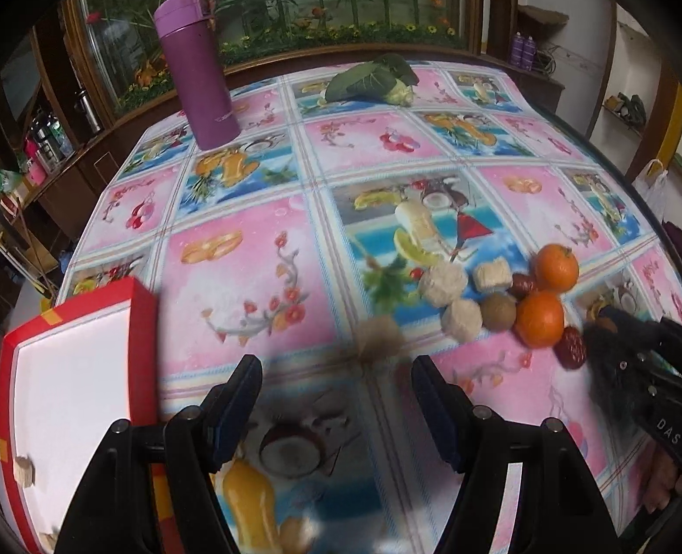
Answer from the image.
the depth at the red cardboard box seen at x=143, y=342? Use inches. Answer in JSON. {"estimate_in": 5.1}
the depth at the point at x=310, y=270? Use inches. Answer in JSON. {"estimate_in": 6.7}
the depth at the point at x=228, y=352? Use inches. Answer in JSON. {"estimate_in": 5.6}
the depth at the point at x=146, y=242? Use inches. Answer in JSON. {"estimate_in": 8.1}
